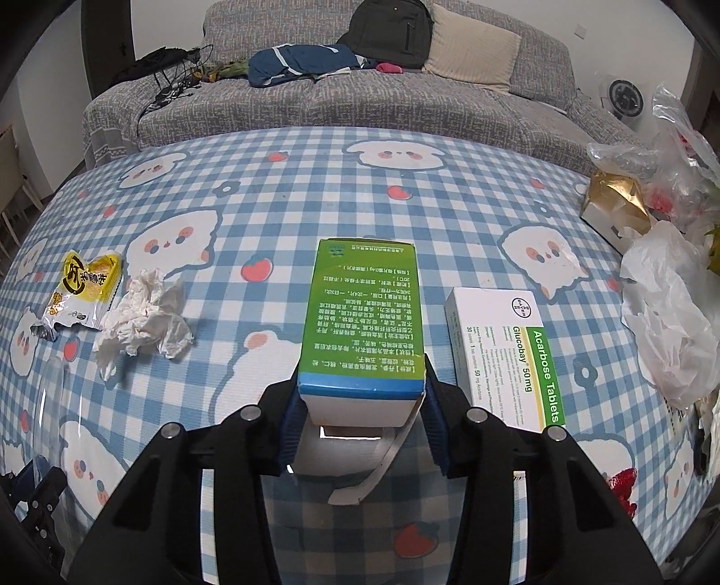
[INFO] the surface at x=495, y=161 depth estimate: 12.5 in
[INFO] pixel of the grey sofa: x=360, y=99
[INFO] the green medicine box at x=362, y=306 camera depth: 4.4 in
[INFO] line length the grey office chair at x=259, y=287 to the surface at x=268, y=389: grey office chair not visible
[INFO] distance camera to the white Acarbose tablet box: 5.4 in
